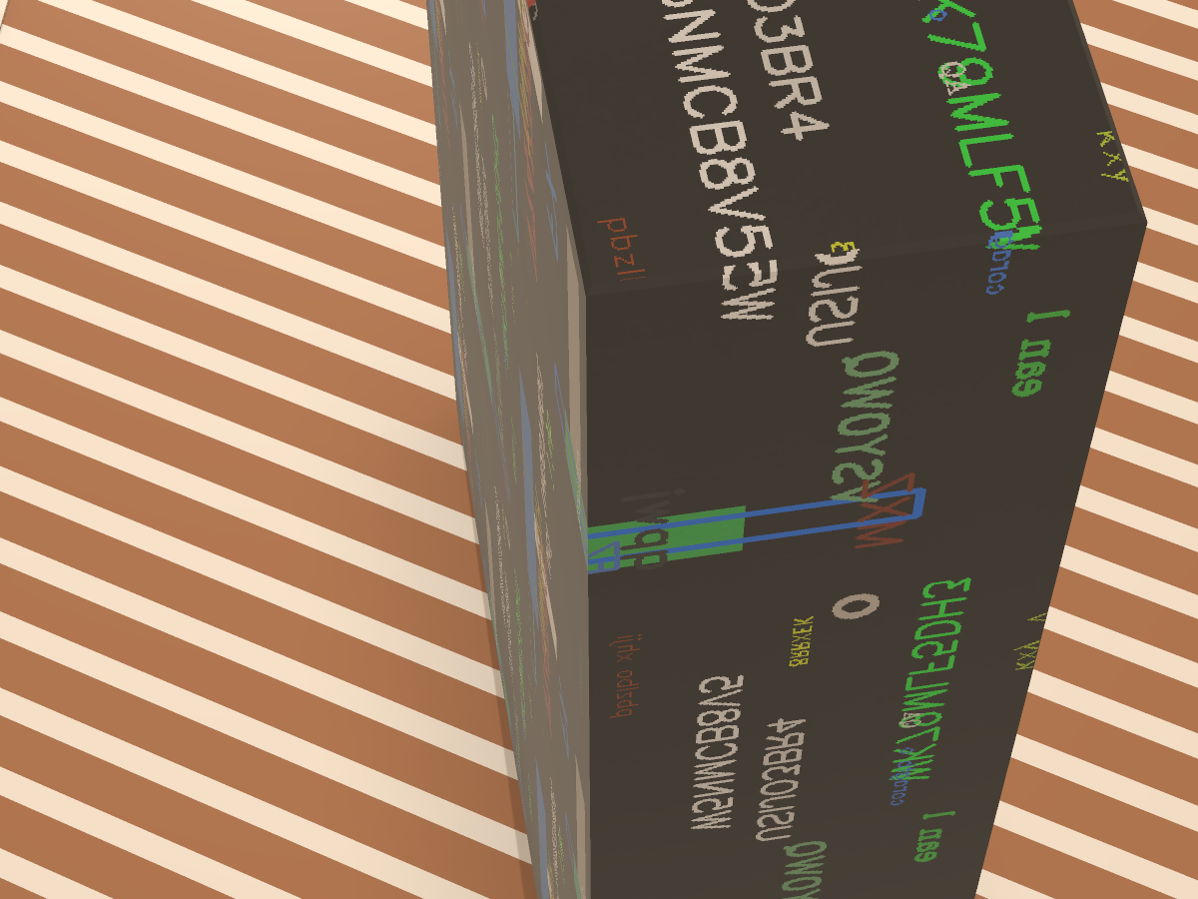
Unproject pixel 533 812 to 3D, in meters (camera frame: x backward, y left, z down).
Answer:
(-0.517, 0.012, 0.065)

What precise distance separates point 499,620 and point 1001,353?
10.26 inches

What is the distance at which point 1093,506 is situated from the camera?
0.596 metres

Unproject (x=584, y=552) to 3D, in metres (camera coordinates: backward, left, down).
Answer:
(-0.321, 0.002, 0.011)

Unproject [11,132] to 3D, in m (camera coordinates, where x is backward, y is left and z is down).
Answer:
(-0.651, 0.132, -0.071)

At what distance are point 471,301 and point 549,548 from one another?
0.388ft

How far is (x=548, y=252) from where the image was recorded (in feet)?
1.029

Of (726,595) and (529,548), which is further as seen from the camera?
(529,548)

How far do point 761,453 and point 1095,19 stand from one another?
390 mm

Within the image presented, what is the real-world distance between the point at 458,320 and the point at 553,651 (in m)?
0.157

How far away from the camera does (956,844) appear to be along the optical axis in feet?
1.300

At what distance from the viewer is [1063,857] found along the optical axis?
55.3cm

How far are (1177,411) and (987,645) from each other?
27.3 cm

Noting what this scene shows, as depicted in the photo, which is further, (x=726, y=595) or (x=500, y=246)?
(x=500, y=246)

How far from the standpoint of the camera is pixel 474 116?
16.18 inches

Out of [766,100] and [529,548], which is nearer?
[766,100]

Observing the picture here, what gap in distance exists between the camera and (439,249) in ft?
2.078

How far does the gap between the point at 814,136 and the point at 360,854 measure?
29.6 cm

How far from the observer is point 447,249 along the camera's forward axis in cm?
55.1

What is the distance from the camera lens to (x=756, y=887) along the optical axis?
39.7cm

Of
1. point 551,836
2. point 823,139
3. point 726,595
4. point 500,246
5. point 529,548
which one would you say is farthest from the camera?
point 551,836

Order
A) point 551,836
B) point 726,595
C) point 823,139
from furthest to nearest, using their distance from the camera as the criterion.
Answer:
point 551,836 → point 726,595 → point 823,139

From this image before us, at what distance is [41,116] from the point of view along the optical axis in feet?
2.146
